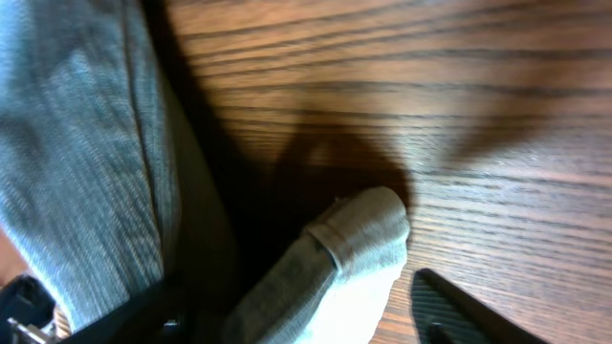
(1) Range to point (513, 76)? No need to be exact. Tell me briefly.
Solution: By my estimate, point (513, 76) is 8 centimeters from the camera.
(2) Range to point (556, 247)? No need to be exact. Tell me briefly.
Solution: By my estimate, point (556, 247) is 11 centimeters from the camera.
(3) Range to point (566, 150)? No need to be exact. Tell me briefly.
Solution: By my estimate, point (566, 150) is 9 centimeters from the camera.
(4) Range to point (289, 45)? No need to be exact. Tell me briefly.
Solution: By my estimate, point (289, 45) is 11 centimeters from the camera.
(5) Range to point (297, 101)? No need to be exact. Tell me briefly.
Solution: By my estimate, point (297, 101) is 12 centimeters from the camera.
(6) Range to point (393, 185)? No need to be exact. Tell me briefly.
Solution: By my estimate, point (393, 185) is 12 centimeters from the camera.
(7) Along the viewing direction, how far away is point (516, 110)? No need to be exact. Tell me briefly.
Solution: The camera is separated from point (516, 110) by 9 centimeters.
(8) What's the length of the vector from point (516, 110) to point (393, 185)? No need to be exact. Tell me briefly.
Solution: As the crow flies, point (516, 110) to point (393, 185) is 5 centimeters.
